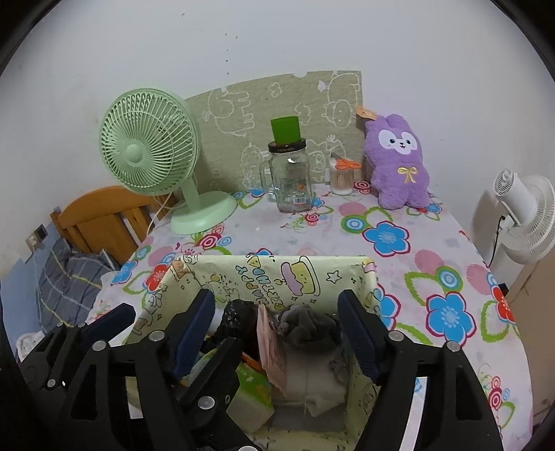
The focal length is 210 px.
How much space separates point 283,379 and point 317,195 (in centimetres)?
40.1

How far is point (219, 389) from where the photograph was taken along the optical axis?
7.1 centimetres

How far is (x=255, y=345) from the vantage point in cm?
17.5

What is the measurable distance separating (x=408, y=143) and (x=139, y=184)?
1.767 ft

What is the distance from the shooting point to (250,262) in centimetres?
19.4

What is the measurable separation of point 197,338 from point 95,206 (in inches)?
34.92

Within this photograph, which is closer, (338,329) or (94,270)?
(338,329)

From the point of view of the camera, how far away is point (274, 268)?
19.1cm

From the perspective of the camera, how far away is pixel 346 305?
0.333 feet

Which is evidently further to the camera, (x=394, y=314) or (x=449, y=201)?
(x=449, y=201)

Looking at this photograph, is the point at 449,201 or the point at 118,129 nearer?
the point at 118,129

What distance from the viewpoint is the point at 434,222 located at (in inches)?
12.90

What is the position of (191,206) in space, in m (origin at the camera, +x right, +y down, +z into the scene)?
(-0.196, -0.072, 0.468)

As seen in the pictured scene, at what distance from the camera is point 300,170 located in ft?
1.23

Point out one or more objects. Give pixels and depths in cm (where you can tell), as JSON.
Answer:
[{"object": "white fan", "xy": [524, 214]}, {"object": "cotton-swab container", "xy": [342, 178], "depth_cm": 43.4}, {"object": "pink packet", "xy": [271, 350], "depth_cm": 15.5}, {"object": "paper-lined box", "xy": [278, 269], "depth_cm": 19.0}, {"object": "green desk fan", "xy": [153, 155], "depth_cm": 29.5}, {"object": "glass mug jar", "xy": [290, 180]}]

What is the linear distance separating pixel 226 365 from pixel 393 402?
72mm

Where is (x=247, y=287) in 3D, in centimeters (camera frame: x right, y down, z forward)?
(-2.9, 5.0, 21.0)

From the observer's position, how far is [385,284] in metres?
0.25
